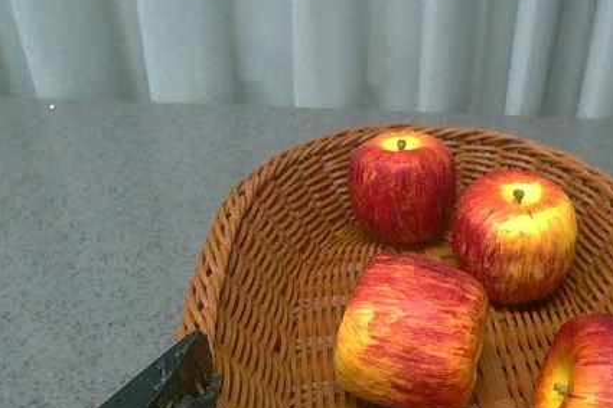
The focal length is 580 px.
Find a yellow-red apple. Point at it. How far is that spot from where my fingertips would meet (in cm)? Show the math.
Where the fingertips would meet: at (440, 337), depth ≈ 10.2 cm
Yellow-red apple: at (514, 225), depth ≈ 29.8 cm
Forward = object depth - fingertip depth = 29.8 - 10.2 = 19.6 cm
Right of the fingertips ≈ 5.5 cm
Down from the fingertips ≈ -1.6 cm
Straight-line distance = √(forward² + right² + down²) = √(19.6² + 5.5² + (-1.6)²) = 20.4 cm
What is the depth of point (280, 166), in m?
0.371
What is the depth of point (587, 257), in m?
0.344
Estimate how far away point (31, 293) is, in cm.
35.5
